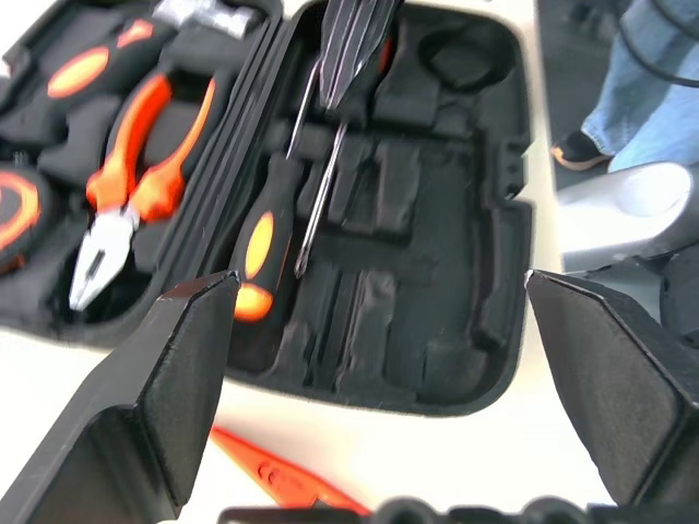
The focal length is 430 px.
**Report the depth value at the spot at pixel [269, 193]. I need it in cm. A rough figure will do.**
20

**How much further from the lens than the spot at pixel [312, 456] is the spot at pixel [394, 110] (cm)? A rough figure will do.**
6

**Between the spot at pixel [470, 312] and the spot at pixel [33, 37], which is nearer the lens?**
spot at pixel [470, 312]

**Please tell me the depth of the spot at pixel [392, 265] as seen from the camera. I need it in cm. A rough figure will do.**
21

**Camera distance of the spot at pixel [387, 461] (cm)? A rough figure will do.**
17

**Checking: how far is the spot at pixel [394, 110] from the spot at pixel [470, 312] (cm)? A rough figure will do.**
12

